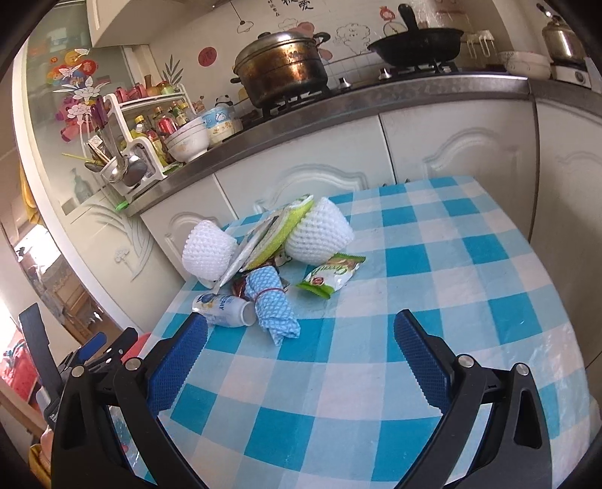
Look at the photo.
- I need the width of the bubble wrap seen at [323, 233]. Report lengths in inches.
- 2.4 inches.
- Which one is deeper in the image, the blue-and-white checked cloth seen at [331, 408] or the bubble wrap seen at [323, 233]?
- The bubble wrap.
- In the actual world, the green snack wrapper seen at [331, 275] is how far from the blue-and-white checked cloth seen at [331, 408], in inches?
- 5.9 inches.
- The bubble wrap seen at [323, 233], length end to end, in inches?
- 3.4 inches.
